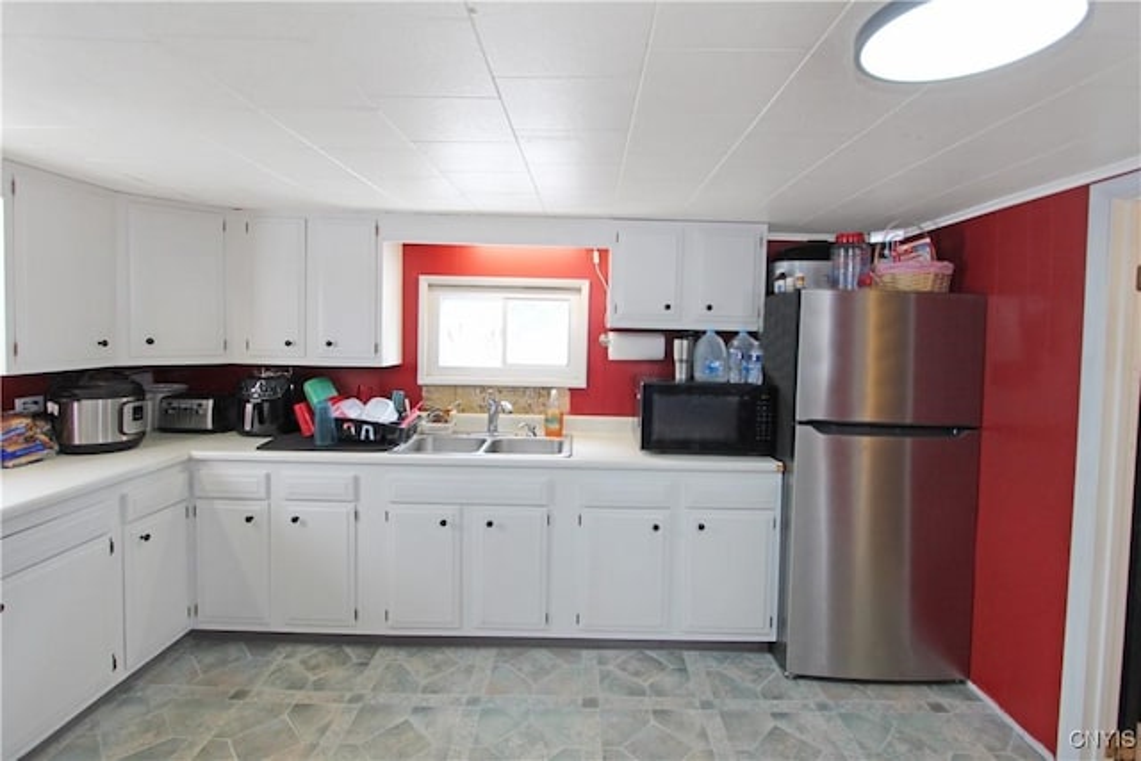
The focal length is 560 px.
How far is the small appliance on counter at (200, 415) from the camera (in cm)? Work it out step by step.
Edge pixels: (157, 413), (233, 414)
Actual size ~ 39.3 cm
Size in the image = sqrt((233 - 157)**2 + (414 - 413)**2) = 76 px
Depth = focal length * actual size / size in the image = 560 * 39.3 / 76 = 289.6 cm
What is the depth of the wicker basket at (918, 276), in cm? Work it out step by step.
Edge pixels: (872, 276), (952, 276)
Actual size ~ 33.9 cm
Size in the image = 952 - 872 = 80 px
Depth = focal length * actual size / size in the image = 560 * 33.9 / 80 = 237.3 cm
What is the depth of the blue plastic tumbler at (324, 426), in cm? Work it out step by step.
Edge pixels: (325, 399), (325, 447)
Actual size ~ 23.3 cm
Size in the image = 447 - 399 = 48 px
Depth = focal length * actual size / size in the image = 560 * 23.3 / 48 = 271.8 cm
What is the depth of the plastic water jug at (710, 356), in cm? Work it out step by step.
Edge pixels: (710, 330), (710, 382)
Actual size ~ 26.9 cm
Size in the image = 382 - 330 = 52 px
Depth = focal length * actual size / size in the image = 560 * 26.9 / 52 = 289.7 cm
